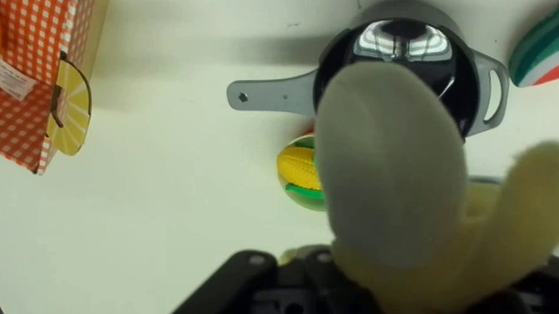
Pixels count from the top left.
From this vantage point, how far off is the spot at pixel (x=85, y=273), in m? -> 0.629 metres.
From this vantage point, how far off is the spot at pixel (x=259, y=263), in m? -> 0.119 metres.
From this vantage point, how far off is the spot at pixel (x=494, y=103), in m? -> 0.339 metres.
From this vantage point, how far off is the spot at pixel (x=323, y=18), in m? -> 0.383 metres.
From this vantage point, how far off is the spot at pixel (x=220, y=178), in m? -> 0.492 metres.
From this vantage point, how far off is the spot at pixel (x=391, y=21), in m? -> 0.321 metres.
